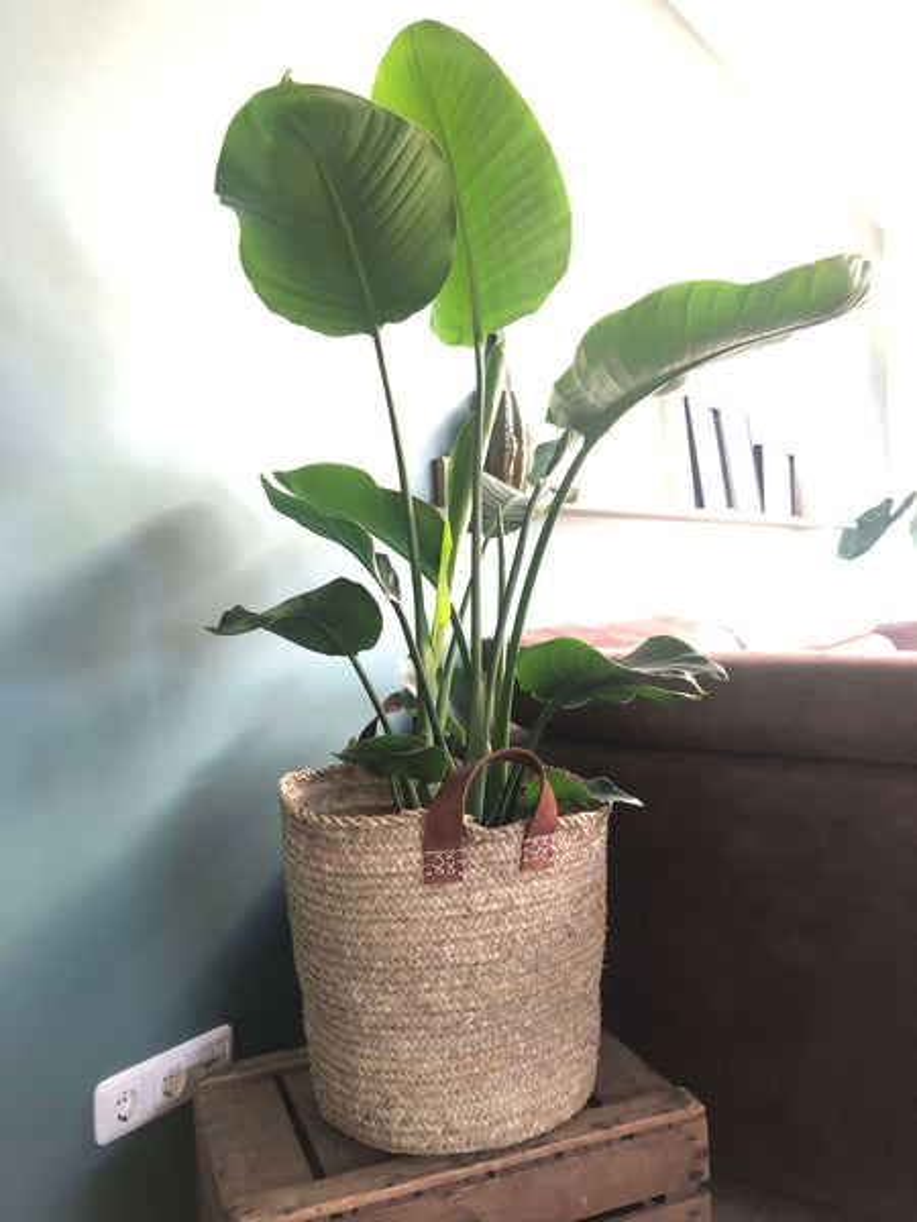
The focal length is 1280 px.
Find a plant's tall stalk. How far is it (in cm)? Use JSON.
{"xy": [410, 524], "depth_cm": 126.1}
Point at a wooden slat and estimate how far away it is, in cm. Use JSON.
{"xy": [522, 1172], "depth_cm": 118.8}
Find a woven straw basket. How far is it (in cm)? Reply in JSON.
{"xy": [443, 960], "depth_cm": 118.0}
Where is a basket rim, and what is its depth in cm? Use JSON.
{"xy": [400, 817], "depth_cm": 117.5}
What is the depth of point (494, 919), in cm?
119.0
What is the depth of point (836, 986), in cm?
133.8
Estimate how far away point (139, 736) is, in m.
1.420
